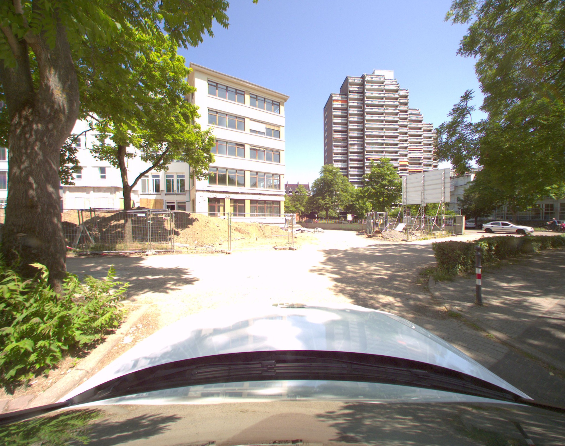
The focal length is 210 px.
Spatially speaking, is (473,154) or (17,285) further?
(473,154)

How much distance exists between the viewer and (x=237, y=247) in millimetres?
11930

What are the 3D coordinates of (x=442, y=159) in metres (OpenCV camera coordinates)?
(5.62, -2.21, 7.61)

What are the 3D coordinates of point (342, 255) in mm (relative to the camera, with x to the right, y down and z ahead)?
(2573, 1542, 9626)

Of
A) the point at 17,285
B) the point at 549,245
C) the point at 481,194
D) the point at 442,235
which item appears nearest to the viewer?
the point at 17,285

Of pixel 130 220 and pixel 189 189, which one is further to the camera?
pixel 189 189

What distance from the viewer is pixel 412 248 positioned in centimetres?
1211

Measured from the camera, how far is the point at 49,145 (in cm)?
276

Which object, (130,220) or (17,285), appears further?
(130,220)

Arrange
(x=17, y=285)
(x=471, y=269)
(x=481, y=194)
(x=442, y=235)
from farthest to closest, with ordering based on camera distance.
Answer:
(x=481, y=194)
(x=442, y=235)
(x=471, y=269)
(x=17, y=285)

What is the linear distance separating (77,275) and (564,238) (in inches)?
804

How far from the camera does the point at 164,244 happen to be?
10.8 metres

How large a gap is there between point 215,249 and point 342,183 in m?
37.6

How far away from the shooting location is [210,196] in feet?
92.5

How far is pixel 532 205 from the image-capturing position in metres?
37.9

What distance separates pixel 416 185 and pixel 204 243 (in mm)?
23812

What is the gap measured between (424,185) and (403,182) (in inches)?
95.9

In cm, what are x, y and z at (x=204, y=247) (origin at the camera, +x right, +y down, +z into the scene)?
(-443, 136, 1141)

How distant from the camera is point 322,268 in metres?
7.11

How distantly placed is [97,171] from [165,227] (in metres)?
23.9

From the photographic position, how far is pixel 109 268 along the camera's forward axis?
2.92 metres

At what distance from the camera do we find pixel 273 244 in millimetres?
14440

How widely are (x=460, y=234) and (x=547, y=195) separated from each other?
2247 cm
